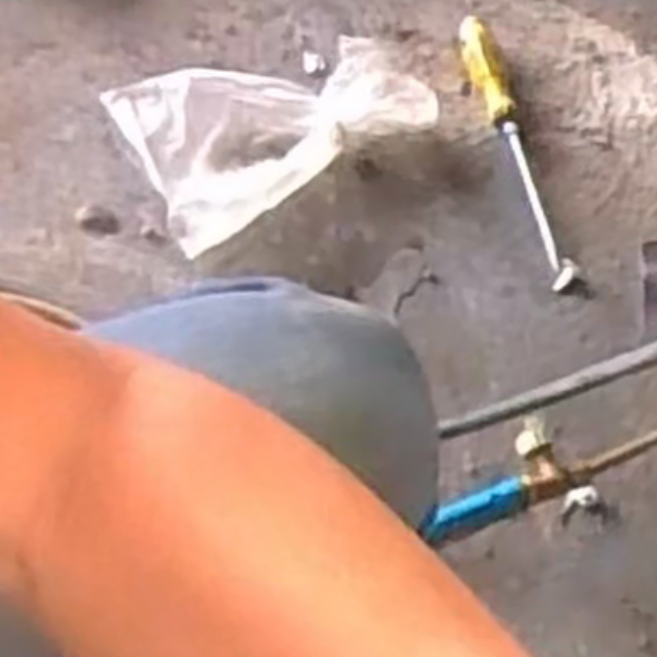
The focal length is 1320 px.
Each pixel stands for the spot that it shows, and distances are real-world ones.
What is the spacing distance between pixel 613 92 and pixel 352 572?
0.86 m

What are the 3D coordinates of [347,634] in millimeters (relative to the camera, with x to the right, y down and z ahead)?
(5, 75, 332)

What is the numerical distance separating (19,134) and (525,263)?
0.43 meters

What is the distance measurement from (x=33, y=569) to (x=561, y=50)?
88.6 cm

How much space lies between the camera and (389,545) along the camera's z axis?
35.7cm

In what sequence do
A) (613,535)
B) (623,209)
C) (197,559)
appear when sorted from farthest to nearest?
1. (623,209)
2. (613,535)
3. (197,559)

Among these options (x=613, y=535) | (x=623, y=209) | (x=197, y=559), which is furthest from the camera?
(x=623, y=209)

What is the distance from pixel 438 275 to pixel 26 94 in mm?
381

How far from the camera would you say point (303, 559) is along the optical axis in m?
0.34

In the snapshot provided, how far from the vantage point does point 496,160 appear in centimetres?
109.0

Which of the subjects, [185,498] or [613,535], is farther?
[613,535]

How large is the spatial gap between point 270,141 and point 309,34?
0.447 ft

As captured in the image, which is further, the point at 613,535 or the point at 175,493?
the point at 613,535

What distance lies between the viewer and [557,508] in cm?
92.6

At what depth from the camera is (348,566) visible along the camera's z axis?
0.34 meters

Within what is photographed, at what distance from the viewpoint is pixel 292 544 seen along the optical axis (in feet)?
1.13

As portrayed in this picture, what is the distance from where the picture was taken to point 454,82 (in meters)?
1.12

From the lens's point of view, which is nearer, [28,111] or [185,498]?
[185,498]

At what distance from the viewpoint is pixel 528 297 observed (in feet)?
3.35

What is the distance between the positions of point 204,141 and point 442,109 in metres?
0.20

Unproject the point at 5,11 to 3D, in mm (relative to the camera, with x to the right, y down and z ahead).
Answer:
(-281, -277, 1151)

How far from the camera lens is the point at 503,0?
1172 millimetres

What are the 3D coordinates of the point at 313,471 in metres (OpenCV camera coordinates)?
(-0.004, 0.039, 0.370)
